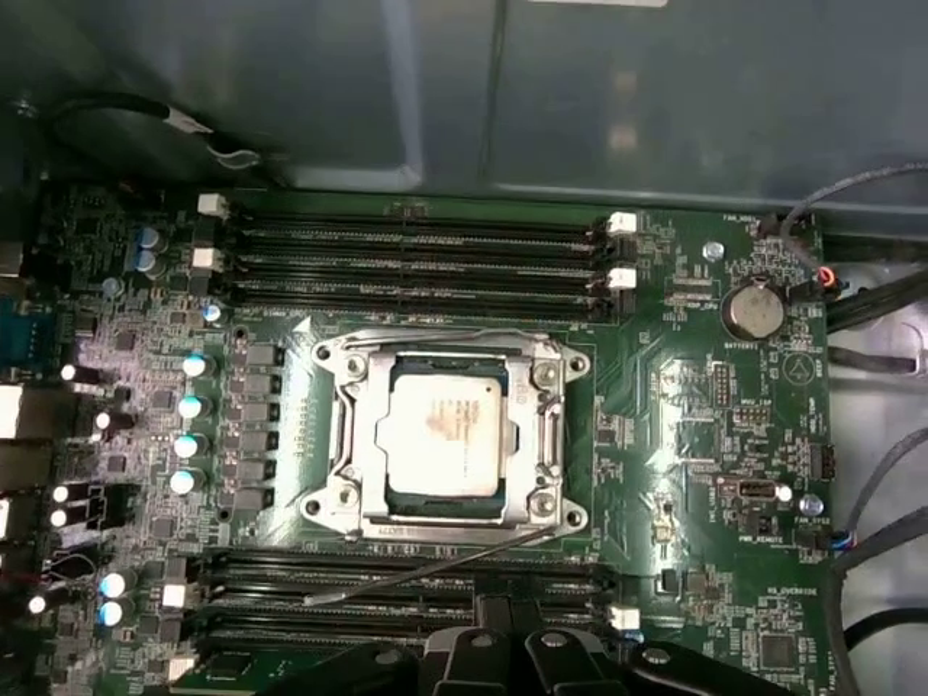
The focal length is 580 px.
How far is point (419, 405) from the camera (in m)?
0.204
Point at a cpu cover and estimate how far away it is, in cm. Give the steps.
Position in the image: (547, 435)
Endpoints: (437, 542), (441, 329)
Span in pixels = √((441 - 437)² + (542 - 329)²) = 213 px
True span ≈ 7.7 cm
Depth = focal length · true span / span in pixels = 580 · 7.7 / 213 = 21.0 cm
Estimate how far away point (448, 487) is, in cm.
20.1
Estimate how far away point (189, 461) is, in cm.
20.8
